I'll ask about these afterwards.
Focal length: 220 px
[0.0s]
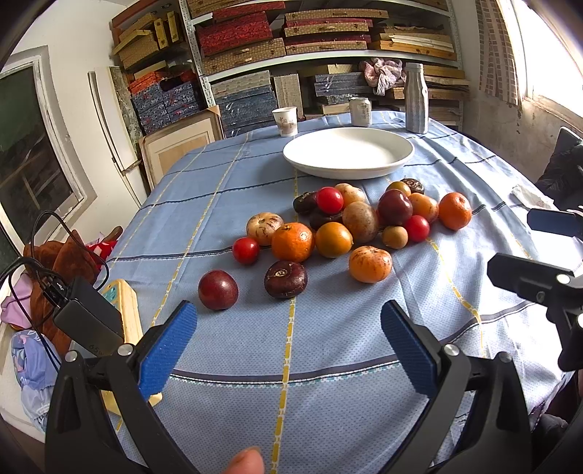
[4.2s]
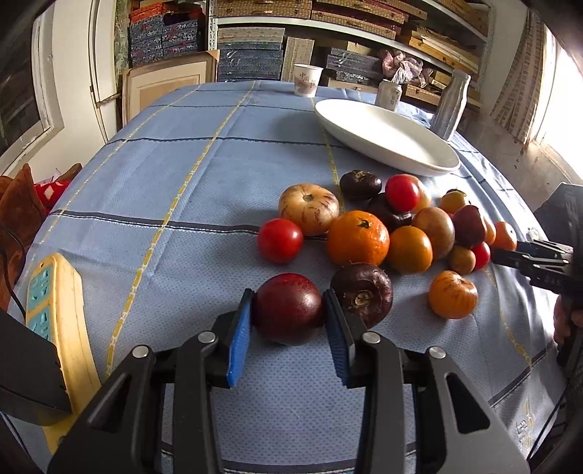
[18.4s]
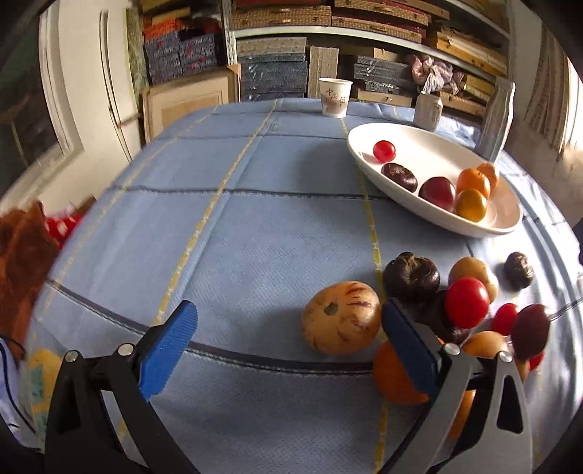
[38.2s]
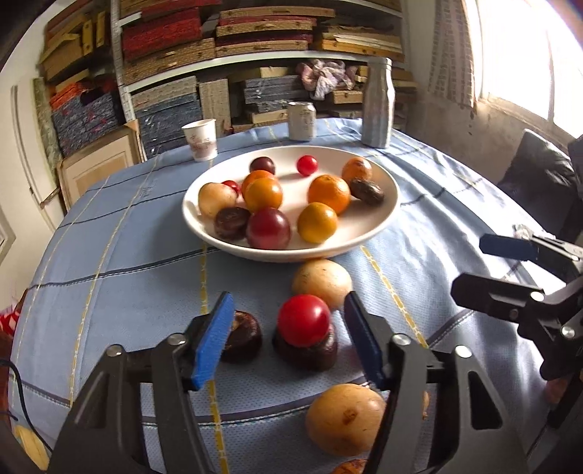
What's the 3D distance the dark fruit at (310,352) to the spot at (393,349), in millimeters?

The distance is about 68 mm.

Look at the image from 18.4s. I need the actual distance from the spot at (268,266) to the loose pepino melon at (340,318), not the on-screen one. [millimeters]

It comes to 79 mm.

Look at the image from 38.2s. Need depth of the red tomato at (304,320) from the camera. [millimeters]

Approximately 115 mm.

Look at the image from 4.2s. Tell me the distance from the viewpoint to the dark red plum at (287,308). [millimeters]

About 99 mm.

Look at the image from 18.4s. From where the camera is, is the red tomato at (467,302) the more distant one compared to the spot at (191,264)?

no

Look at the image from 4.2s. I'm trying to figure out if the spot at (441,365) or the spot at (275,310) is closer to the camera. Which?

It's the spot at (441,365).

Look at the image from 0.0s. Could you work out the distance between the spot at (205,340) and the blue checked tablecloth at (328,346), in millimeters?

112 mm

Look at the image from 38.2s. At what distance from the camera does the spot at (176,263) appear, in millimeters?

Roughly 216 mm.

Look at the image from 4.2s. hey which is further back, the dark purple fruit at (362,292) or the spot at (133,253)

The spot at (133,253) is farther.

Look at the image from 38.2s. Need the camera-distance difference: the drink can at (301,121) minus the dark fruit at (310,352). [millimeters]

320 mm, approximately.

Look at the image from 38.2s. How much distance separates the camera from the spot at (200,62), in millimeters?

I'd say 858 mm.

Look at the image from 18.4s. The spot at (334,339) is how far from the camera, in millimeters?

Around 103 mm.

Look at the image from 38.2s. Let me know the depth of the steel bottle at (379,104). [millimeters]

Roughly 381 mm.

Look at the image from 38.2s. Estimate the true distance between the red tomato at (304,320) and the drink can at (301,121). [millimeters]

approx 450 mm

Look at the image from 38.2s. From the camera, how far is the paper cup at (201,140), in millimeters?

Depth: 409 mm.

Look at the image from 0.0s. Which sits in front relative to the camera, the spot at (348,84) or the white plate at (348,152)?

The white plate at (348,152), I think.

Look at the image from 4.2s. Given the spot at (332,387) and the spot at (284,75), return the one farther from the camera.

The spot at (284,75) is deeper.

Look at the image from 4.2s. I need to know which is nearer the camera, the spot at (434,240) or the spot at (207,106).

The spot at (434,240), by the look of it.

